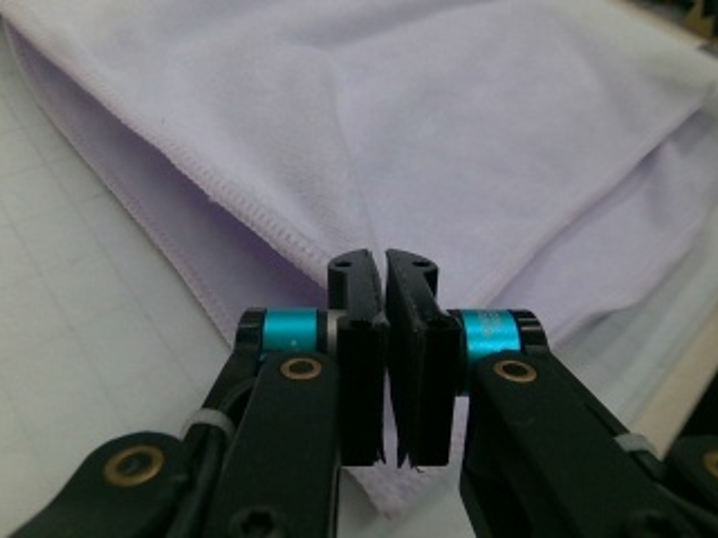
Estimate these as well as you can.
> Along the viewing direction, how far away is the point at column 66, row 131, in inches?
Looks like 7.0 inches.
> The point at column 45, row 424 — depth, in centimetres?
Roughly 11.7 centimetres.
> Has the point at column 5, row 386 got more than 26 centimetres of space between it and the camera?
No
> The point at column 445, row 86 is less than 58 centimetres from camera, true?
Yes
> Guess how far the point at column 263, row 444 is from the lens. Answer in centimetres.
Depth: 5.6 centimetres.
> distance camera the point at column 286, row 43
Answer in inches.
Roughly 9.4 inches from the viewpoint.
